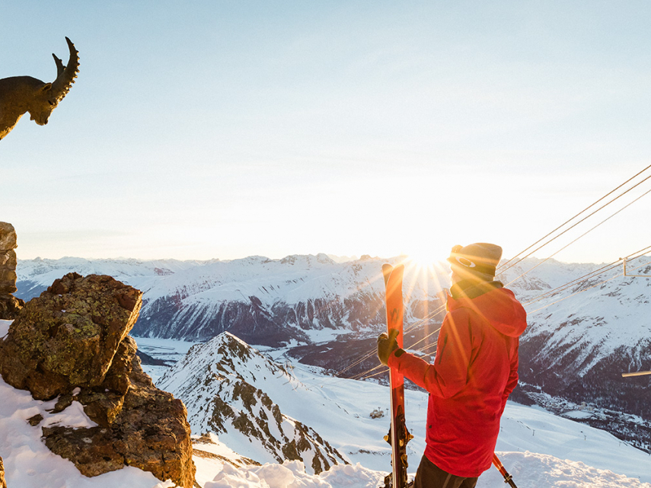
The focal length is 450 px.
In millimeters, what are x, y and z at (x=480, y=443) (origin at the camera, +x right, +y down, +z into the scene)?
(1305, 1666, 3820)

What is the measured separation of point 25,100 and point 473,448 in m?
10.0

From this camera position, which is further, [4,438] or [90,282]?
[90,282]

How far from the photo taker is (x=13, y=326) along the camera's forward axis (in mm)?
7384

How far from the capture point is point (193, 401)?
69.5m

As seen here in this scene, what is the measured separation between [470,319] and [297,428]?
68358 mm

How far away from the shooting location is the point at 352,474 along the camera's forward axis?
392 inches

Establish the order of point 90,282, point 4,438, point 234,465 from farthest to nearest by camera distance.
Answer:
point 234,465 > point 90,282 > point 4,438

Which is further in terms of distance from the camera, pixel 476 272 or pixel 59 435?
pixel 59 435

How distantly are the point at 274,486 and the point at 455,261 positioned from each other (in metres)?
6.45

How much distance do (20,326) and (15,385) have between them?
89 centimetres

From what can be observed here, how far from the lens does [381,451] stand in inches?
2814

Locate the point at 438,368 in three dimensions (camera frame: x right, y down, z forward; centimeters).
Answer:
(92, 99, 364)

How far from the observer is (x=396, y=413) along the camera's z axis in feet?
15.6

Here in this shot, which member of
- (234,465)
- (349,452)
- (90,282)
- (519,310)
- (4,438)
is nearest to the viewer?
(519,310)

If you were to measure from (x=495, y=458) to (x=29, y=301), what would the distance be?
296 inches

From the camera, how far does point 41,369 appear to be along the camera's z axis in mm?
7126

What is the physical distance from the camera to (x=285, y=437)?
6203 centimetres

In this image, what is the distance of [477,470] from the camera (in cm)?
393

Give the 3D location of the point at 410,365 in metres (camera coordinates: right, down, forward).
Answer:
(0.75, 1.05, 3.95)

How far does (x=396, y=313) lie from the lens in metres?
4.74

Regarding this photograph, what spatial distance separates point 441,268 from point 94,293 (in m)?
6.23
